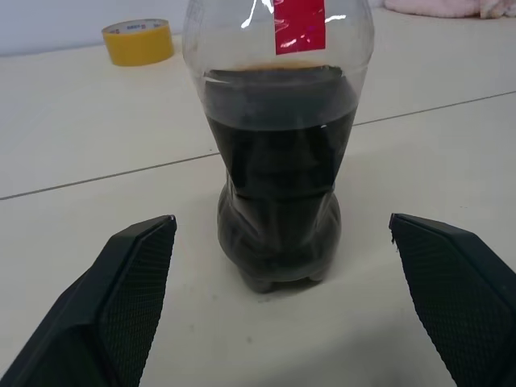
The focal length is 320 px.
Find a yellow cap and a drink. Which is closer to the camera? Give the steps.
Yellow cap: pixel (135, 42), depth ≈ 42.0 cm
Drink: pixel (280, 121), depth ≈ 9.2 cm
Comparison: 9.2 < 42.0
Closer: drink
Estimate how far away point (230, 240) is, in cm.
13.4
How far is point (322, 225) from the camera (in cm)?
13.1
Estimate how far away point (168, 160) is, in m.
0.241
